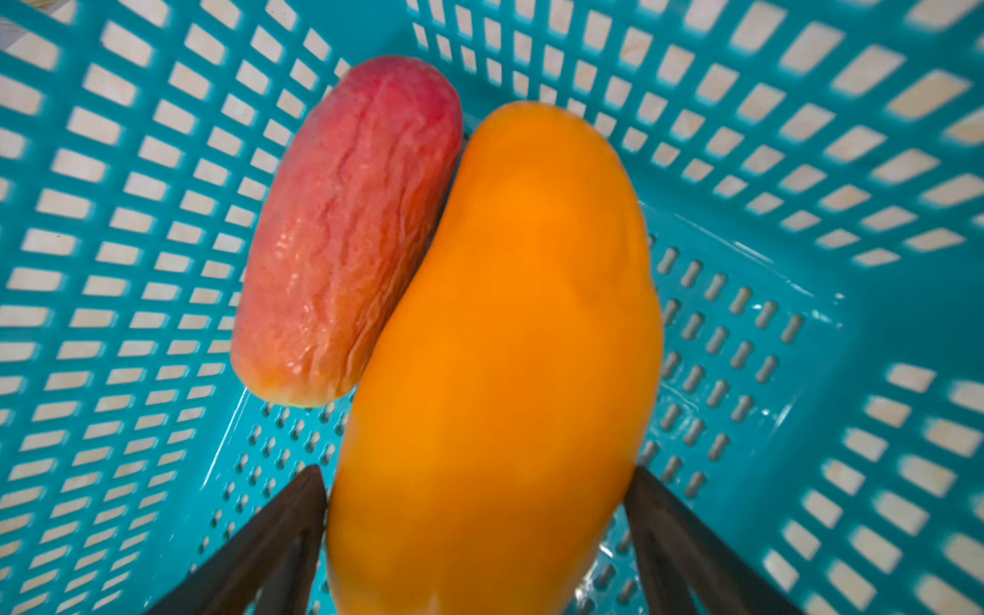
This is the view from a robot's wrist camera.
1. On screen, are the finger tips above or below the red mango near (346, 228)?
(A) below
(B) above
(A)
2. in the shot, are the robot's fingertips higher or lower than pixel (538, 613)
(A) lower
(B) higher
(B)
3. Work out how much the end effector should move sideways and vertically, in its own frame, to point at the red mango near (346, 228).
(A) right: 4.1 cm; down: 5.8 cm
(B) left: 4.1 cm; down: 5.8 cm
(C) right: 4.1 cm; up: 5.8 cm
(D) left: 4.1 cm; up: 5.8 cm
(D)
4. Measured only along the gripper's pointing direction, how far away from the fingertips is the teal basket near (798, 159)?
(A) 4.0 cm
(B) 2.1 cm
(A)
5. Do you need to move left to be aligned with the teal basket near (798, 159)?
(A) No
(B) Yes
(A)
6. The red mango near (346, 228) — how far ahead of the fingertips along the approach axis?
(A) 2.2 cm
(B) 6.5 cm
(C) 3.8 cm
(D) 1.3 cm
(C)
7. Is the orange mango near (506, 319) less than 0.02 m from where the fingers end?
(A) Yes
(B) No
(B)
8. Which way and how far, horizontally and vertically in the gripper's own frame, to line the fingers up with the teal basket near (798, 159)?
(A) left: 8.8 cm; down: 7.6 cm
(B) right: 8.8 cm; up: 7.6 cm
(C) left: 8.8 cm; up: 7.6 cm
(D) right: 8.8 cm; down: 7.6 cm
(B)
